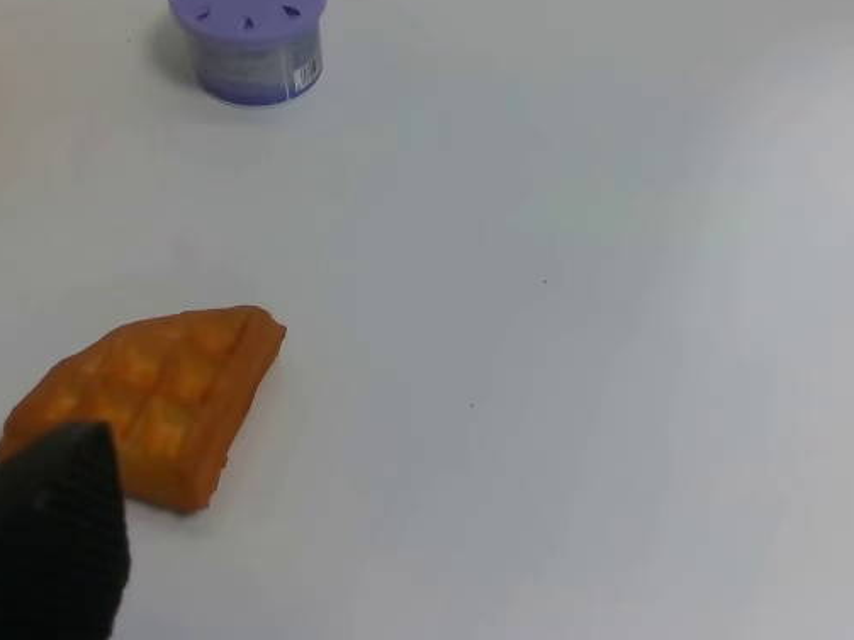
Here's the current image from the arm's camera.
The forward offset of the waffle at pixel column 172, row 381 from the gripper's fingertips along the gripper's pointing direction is 25.4 cm.
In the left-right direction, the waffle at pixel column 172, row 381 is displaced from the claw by 12.5 cm to the left.
